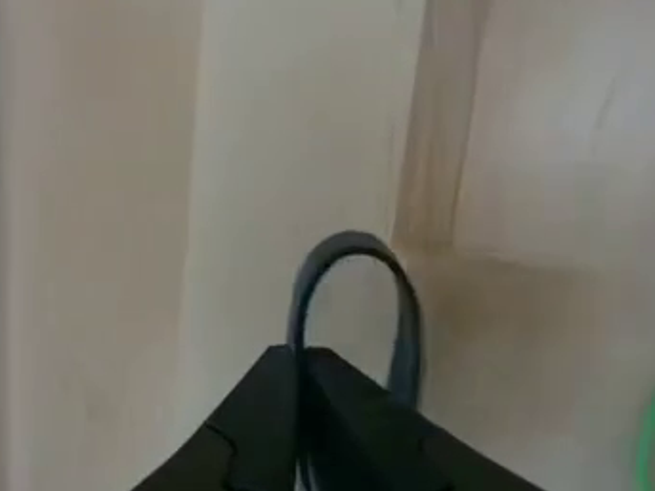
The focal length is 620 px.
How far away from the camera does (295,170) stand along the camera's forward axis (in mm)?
128

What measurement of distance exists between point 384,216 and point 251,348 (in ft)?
0.133

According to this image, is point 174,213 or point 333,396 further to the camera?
point 174,213

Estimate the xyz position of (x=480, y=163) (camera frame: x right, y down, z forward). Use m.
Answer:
(0.029, -0.016, 0.124)

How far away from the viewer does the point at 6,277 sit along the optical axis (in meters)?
0.139

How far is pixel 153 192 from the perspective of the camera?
13.2 centimetres

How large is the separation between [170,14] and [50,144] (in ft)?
0.129

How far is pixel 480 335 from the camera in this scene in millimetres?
129

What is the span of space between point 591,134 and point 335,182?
0.048m

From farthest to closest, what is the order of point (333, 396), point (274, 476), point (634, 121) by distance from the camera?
point (634, 121) > point (333, 396) > point (274, 476)

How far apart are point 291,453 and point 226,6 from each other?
93 millimetres

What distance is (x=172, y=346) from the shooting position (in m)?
0.137

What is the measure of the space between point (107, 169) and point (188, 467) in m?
0.088

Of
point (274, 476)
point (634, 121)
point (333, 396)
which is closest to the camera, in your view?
point (274, 476)

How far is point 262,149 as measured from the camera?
12.8 centimetres

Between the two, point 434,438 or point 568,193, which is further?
point 568,193

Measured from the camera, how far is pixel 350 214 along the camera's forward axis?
12.8 centimetres

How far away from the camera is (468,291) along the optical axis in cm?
12.8

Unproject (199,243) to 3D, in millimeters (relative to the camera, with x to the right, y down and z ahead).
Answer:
(-28, 0, 132)

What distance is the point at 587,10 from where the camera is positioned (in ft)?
0.389

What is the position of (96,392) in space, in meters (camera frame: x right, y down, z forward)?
(-0.055, 0.035, 0.140)

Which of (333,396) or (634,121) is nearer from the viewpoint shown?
(333,396)

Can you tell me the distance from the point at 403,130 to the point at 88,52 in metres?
0.069
